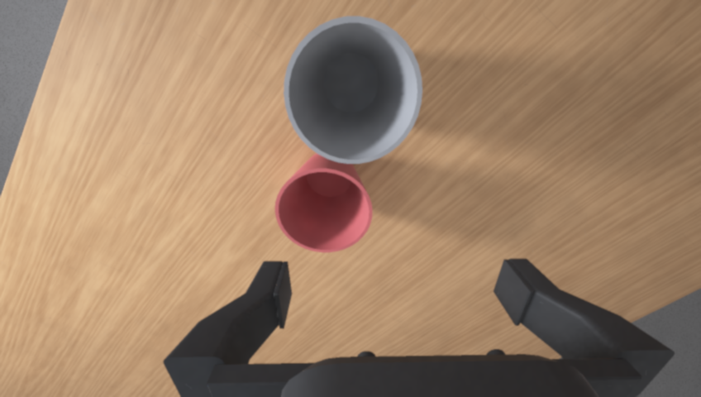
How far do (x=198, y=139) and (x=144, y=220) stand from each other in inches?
5.38

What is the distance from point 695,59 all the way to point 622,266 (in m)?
0.260

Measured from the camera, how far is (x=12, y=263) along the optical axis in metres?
0.358

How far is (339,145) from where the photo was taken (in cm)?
19.8

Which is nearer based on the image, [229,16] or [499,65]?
[229,16]

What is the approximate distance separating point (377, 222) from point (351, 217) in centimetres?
7.6

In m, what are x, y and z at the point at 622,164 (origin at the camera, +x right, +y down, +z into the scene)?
(0.307, -0.039, 0.302)

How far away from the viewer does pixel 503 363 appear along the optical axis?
62 millimetres

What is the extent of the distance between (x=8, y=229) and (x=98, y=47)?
0.278m

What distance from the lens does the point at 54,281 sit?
374mm

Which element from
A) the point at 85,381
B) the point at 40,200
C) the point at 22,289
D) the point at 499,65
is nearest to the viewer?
the point at 499,65

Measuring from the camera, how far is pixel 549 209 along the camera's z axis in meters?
0.329

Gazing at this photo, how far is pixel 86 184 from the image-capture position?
0.306 metres

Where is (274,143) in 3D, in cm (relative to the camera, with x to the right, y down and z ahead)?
(-8.2, -5.9, 28.7)

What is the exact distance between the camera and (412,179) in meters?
0.308

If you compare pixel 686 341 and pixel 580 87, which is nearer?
pixel 580 87

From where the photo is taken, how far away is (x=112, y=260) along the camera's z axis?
14.08 inches
